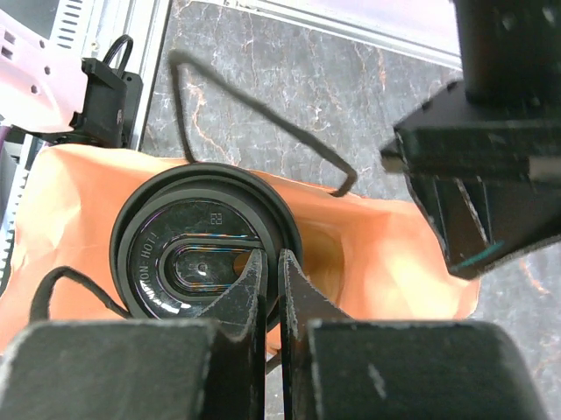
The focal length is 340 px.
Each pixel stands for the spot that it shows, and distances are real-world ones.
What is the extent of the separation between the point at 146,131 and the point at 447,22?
509 mm

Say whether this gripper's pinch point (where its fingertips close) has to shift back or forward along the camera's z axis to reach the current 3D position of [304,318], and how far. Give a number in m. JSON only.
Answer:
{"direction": "back", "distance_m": 0.070}

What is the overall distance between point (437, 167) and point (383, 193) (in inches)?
15.53

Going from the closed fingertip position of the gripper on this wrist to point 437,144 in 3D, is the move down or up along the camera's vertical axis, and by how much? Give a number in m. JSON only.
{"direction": "up", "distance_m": 0.042}

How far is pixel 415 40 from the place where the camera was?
1.821 feet

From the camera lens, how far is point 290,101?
0.490 metres

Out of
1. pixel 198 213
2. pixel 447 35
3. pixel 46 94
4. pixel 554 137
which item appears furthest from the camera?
pixel 447 35

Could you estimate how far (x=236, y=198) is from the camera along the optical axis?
140mm

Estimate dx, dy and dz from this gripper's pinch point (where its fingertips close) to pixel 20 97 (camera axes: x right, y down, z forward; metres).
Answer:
(-0.179, -0.100, 0.089)

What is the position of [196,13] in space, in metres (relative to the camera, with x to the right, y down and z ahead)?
(-0.115, -0.277, 0.477)

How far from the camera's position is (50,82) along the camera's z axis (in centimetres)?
25.0

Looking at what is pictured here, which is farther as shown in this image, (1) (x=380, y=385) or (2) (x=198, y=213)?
(2) (x=198, y=213)

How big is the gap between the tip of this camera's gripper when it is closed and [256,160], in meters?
0.334

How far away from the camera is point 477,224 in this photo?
15.1 centimetres

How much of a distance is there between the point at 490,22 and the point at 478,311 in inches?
20.82

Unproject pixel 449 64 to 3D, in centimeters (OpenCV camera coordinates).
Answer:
(28.0, -24.1, 55.9)

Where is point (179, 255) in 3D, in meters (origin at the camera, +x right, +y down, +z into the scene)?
(-0.042, 0.019, 0.145)

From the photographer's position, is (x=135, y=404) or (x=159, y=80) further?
(x=159, y=80)

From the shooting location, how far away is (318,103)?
1.639 ft

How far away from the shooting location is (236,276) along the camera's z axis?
0.481ft

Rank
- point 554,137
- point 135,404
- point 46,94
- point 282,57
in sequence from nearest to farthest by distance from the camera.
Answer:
point 135,404, point 554,137, point 46,94, point 282,57

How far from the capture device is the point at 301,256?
15.2 centimetres

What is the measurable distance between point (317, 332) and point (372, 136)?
511mm

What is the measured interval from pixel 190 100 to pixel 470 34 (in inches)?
16.23

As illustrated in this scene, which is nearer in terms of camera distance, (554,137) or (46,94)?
(554,137)

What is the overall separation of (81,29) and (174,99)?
0.147 metres

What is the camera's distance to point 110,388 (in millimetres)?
30
